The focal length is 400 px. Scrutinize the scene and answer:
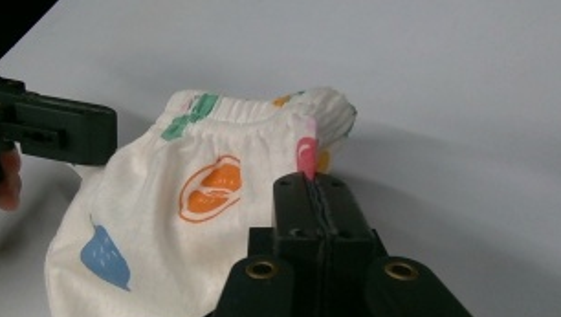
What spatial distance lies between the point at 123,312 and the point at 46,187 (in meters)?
0.169

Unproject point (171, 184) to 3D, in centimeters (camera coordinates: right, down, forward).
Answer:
(-3.8, 0.9, 13.6)

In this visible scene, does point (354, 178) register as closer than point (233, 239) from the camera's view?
No

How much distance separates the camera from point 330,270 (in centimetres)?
7.3

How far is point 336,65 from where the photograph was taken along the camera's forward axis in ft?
0.694

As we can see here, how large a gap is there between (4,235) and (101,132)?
144 mm

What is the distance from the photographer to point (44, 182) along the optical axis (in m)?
0.270

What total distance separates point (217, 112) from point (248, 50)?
11.3 centimetres

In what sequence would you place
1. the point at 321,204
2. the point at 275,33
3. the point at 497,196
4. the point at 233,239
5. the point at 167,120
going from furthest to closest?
the point at 275,33, the point at 167,120, the point at 497,196, the point at 233,239, the point at 321,204

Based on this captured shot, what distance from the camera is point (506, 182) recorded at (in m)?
0.139

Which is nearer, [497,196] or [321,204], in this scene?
[321,204]

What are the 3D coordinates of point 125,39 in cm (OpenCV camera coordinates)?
(-13.7, -10.5, 35.0)

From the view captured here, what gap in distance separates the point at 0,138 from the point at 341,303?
6.40 inches

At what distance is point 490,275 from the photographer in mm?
123

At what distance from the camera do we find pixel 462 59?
0.583ft

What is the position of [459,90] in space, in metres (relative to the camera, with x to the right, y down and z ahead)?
(0.074, -0.028, 0.169)

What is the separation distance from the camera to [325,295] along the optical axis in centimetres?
7.5

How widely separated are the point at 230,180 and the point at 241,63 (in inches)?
5.47

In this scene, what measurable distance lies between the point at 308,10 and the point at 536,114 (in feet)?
0.490

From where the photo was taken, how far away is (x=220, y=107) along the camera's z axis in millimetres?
154

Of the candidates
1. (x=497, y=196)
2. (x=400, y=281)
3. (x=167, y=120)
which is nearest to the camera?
(x=400, y=281)

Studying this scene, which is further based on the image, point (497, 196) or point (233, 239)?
point (497, 196)

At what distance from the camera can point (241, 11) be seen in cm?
28.8
